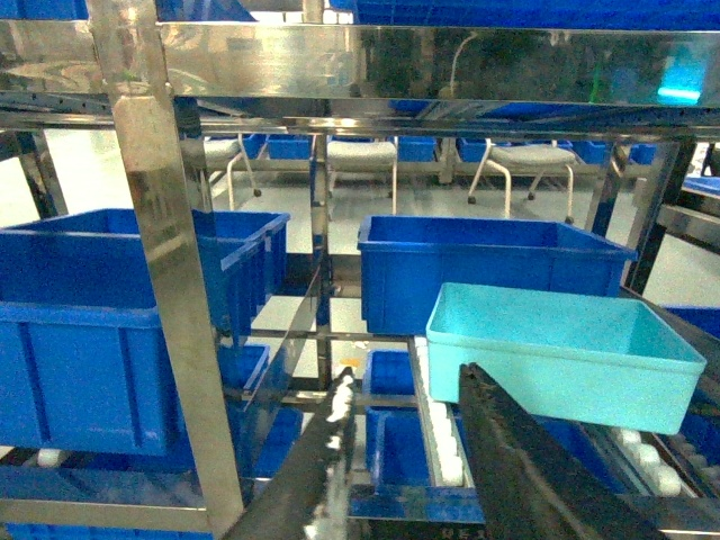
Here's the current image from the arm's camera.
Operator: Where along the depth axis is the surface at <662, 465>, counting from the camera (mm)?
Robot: 506 mm
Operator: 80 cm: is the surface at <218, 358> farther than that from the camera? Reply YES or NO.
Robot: NO
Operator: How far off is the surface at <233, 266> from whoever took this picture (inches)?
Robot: 24 in
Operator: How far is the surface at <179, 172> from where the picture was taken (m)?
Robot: 0.27 m
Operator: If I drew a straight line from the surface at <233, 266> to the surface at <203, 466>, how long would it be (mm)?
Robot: 288 mm
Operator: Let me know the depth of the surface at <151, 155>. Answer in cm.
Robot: 27 cm
